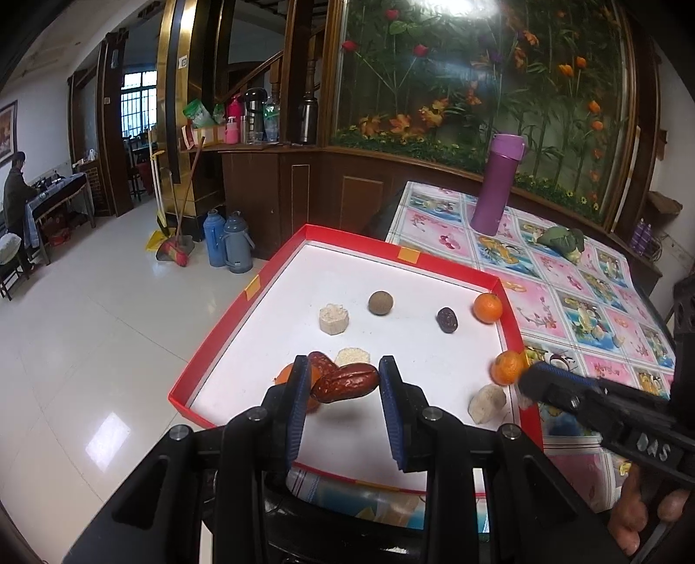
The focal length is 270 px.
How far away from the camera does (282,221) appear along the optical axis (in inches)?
59.56

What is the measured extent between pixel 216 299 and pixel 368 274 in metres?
1.319

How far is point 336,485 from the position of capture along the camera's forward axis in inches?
5.40

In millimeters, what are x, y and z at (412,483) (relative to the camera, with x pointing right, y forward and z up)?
(44, 138, -124)

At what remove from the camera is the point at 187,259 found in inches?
64.51

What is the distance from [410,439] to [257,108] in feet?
6.067

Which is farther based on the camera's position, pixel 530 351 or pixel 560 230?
pixel 560 230

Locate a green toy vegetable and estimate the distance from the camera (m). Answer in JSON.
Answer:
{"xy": [560, 241], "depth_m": 0.471}

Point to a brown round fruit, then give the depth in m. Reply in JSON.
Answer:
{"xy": [381, 303], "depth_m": 0.245}

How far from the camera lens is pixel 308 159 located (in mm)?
1336

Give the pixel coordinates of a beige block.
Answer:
[353, 356]

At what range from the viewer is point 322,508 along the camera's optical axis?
4.96 inches

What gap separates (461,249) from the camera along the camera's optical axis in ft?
1.394

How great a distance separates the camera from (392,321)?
25.1 centimetres

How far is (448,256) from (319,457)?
346 mm

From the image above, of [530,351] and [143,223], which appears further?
[143,223]

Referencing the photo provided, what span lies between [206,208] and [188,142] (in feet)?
1.854

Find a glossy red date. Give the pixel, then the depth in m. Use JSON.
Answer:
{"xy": [348, 383], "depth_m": 0.113}

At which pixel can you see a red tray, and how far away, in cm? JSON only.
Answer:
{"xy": [352, 237], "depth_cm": 32.4}

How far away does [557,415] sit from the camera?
178mm

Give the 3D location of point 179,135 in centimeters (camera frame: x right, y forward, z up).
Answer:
(-114.4, 134.9, 109.3)

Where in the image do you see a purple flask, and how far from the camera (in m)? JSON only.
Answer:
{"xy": [498, 182], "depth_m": 0.429}

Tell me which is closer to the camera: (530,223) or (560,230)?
(560,230)
